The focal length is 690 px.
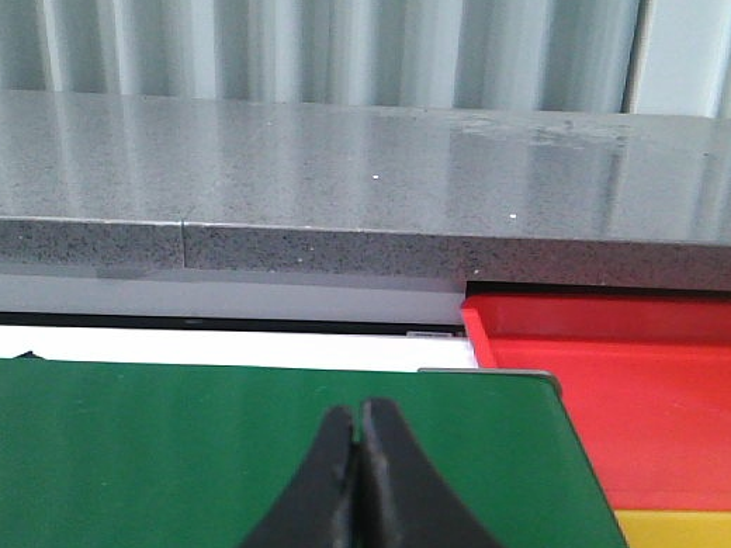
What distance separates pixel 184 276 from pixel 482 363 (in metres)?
0.251

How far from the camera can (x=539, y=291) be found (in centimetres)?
55.7

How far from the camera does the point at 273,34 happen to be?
3.147ft

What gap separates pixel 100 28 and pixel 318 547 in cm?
102.5

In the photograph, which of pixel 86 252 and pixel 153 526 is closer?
pixel 153 526

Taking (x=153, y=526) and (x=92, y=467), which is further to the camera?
(x=92, y=467)

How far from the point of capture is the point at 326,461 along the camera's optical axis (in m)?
0.092

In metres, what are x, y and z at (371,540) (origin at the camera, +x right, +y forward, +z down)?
(0.001, 0.093, 0.035)

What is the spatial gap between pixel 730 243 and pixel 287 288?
1.116 feet

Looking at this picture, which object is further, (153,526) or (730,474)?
(730,474)

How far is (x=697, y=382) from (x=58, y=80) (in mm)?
885

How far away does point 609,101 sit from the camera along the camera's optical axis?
3.316 feet

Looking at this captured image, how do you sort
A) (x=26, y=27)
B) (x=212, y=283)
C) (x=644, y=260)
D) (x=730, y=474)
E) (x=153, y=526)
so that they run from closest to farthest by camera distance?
(x=153, y=526) → (x=730, y=474) → (x=644, y=260) → (x=212, y=283) → (x=26, y=27)

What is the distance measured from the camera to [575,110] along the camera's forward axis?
101.7 cm

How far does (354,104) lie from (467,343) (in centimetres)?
54.3

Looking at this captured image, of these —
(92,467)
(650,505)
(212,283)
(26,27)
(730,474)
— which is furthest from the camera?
(26,27)

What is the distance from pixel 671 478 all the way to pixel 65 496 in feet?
1.078

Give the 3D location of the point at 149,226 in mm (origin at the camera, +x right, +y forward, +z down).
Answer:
(-165, 527, -36)

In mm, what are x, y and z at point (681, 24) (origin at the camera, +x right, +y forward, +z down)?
(434, 964, -343)

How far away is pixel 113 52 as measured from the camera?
96.4cm

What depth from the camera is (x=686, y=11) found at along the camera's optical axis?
95.8 cm

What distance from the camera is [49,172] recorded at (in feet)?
2.087

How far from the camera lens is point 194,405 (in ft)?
1.141
